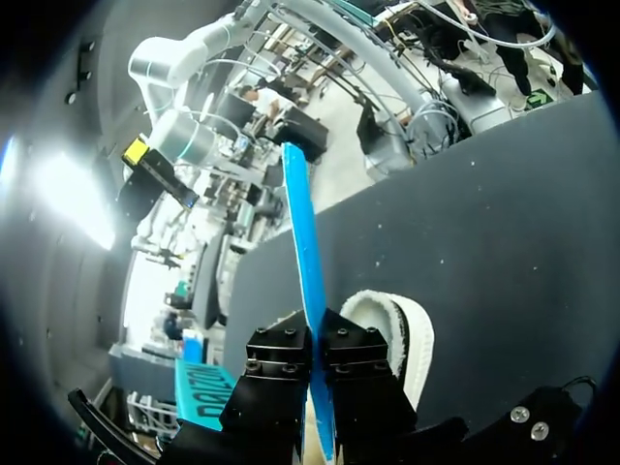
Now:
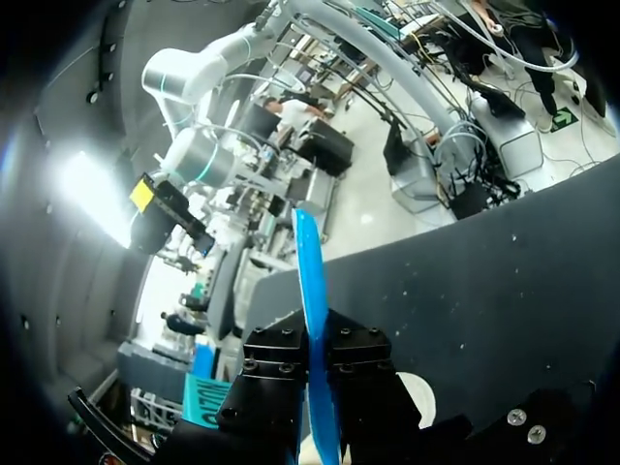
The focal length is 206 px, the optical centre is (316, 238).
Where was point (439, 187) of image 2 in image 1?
[412, 162]
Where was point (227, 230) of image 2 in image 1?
[206, 224]
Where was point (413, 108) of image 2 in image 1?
[385, 89]
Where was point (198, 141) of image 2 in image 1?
[180, 120]
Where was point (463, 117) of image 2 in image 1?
[435, 97]
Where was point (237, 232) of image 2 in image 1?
[216, 226]
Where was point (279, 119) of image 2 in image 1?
[254, 108]
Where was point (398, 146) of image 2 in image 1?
[371, 126]
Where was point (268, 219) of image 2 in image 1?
[246, 209]
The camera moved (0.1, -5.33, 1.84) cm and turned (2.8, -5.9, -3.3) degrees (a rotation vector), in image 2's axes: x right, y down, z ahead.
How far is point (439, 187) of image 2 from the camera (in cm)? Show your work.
Same point in image 1: (412, 162)
Lens distortion: too large to triangulate
Depth by eye ≈ 77.7 cm
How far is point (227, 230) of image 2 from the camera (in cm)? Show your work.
Same point in image 1: (206, 224)
Lens distortion: too large to triangulate
Depth by eye ≈ 418.8 cm
